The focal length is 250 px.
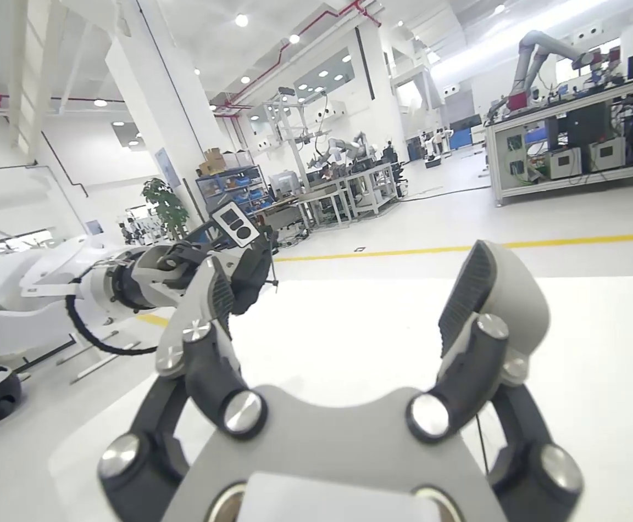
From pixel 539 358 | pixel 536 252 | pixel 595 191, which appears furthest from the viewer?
pixel 595 191

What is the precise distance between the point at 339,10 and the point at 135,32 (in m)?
3.57

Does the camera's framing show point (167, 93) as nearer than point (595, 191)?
No

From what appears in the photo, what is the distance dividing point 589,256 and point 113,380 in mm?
3395

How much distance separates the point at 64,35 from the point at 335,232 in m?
5.44

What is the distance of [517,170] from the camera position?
2461 millimetres

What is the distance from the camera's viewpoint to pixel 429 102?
5289mm

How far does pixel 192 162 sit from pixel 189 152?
167mm

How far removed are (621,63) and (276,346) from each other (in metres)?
4.37

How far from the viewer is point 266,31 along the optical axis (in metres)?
4.92

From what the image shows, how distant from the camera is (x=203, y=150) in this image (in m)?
4.73

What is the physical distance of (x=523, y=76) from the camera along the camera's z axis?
7.676ft

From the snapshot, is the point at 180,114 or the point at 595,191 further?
the point at 180,114

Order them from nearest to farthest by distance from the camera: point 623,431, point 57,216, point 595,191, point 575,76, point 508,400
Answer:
point 508,400 < point 623,431 < point 595,191 < point 575,76 < point 57,216

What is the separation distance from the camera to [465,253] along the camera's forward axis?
1.99 meters

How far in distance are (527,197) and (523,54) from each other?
1.55 meters

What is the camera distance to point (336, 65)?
559.2 centimetres

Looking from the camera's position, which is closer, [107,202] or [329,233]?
[329,233]

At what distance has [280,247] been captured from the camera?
4.08m

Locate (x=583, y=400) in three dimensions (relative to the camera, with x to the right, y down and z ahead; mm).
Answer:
(288, 150, 251)

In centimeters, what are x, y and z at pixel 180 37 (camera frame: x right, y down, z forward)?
(-263.8, -441.1, 470.0)

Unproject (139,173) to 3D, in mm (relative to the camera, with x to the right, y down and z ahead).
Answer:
(-4302, -2199, 6300)

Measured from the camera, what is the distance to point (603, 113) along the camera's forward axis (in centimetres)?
195.1
